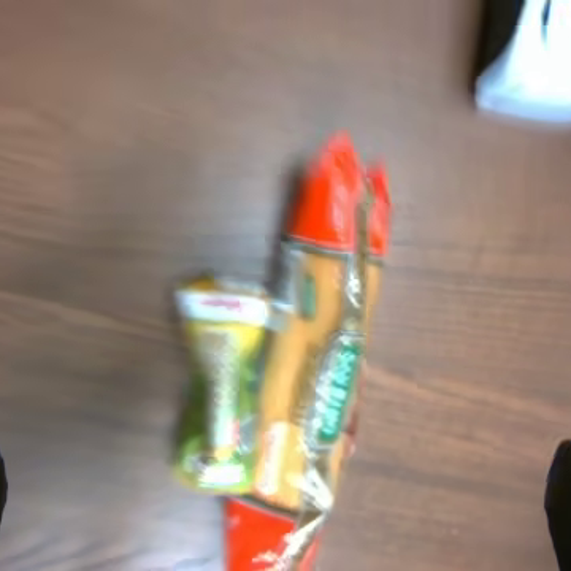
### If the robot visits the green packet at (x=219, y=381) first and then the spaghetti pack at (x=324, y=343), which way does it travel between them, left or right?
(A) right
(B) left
A

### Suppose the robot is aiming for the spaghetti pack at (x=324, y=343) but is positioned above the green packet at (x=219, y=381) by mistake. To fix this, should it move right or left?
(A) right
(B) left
A

